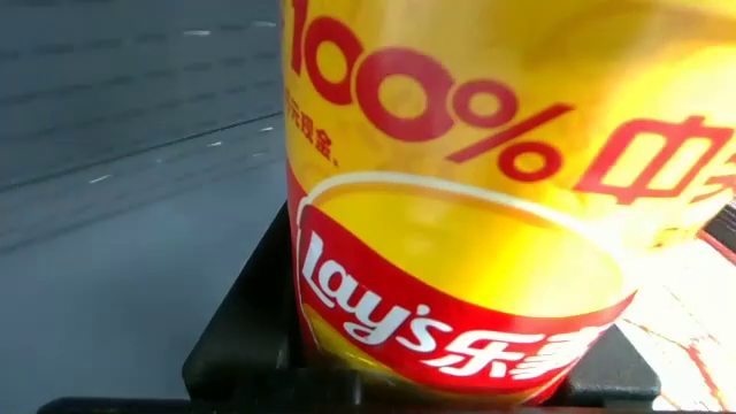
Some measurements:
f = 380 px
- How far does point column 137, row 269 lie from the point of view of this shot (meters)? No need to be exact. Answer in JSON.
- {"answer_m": 0.27}
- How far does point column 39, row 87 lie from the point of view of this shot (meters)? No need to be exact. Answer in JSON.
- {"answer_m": 0.21}
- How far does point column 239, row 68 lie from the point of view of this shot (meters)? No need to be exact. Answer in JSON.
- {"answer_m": 0.28}
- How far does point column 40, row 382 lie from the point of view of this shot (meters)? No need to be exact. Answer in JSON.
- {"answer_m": 0.22}
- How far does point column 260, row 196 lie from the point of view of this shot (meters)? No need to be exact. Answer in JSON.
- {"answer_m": 0.33}
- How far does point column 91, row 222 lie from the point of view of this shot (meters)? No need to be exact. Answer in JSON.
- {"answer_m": 0.28}
